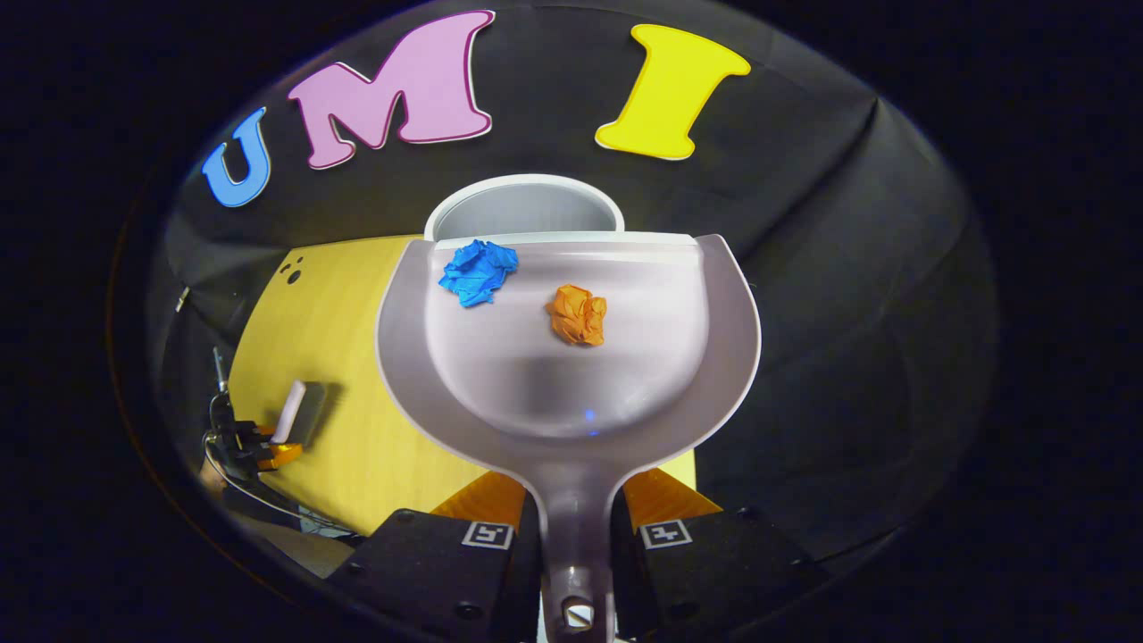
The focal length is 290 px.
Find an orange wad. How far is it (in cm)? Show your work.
Pixel: (578, 313)
Endpoints: (547, 311), (602, 317)
Size in pixels = sqrt((602 - 547)^2 + (317 - 311)^2) = 55 px
True size ≈ 3.2 cm
Distance = focal length * true size / size in pixels = 290 * 3.2 / 55 = 16.9 cm
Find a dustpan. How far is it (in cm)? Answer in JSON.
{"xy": [571, 393], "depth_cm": 15.9}
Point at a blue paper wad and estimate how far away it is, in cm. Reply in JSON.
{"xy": [478, 272], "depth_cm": 17.0}
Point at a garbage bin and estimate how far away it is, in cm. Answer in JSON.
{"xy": [523, 208], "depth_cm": 38.0}
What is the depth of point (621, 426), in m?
0.15
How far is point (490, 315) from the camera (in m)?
0.17
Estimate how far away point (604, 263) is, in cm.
17.4
